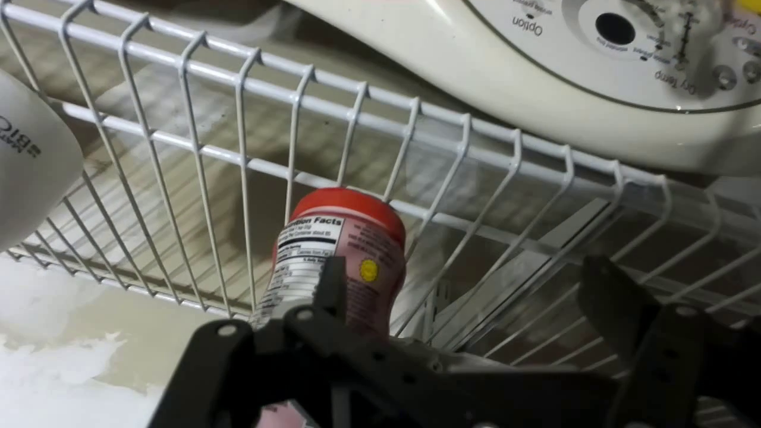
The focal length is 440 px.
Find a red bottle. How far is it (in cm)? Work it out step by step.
Pixel: (341, 238)
Opposite edges: (273, 250), (400, 287)
Span in pixels = √((400 − 273)² + (287 − 250)²) = 132 px
Actual span ≈ 6.5 cm
Distance = focal length × actual span ÷ span in pixels = 440 × 6.5 ÷ 132 = 21.7 cm
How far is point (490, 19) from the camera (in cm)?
33.4
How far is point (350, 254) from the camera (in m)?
0.198
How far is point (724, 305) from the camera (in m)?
0.249
